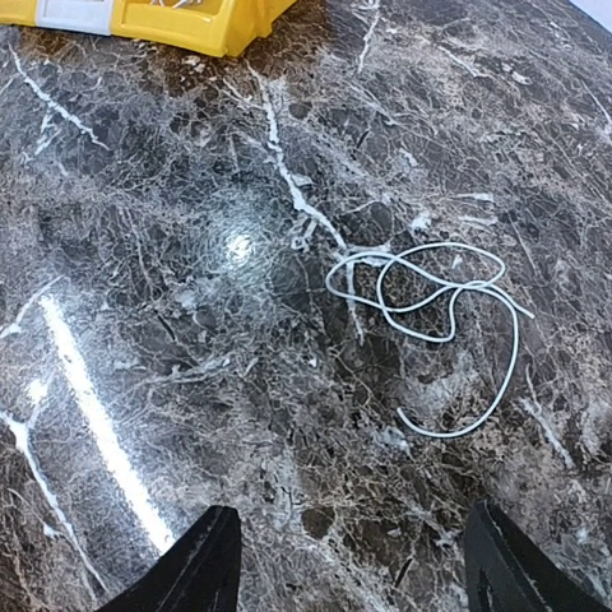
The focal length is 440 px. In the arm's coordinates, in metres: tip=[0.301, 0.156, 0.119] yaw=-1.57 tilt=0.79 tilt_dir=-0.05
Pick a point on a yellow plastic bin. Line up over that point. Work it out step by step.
Yellow plastic bin: at (217, 28)
Going straight down, the gripper lands at: (341, 493)
Offset right in the picture ≈ -0.088 m
Offset up in the picture ≈ 0.277 m
Picture right, in the arm's axes = (cos(yaw), sin(yaw)) = (cos(-1.57), sin(-1.57)) = (0.001, -1.000)
Picture up, in the arm's axes = (-sin(yaw), cos(yaw)) = (1.000, 0.001)
Move = offset right × picture right + offset up × picture up = -0.088 × (0.001, -1.000) + 0.277 × (1.000, 0.001) = (0.277, 0.088) m
New position = tip + move = (0.301, 0.156) + (0.277, 0.088) = (0.578, 0.244) m
Length of the move = √(0.277² + 0.088²) = 0.291 m
Lined up before the move (within 0.02 m)? 0.291 ≥ 0.02, so no
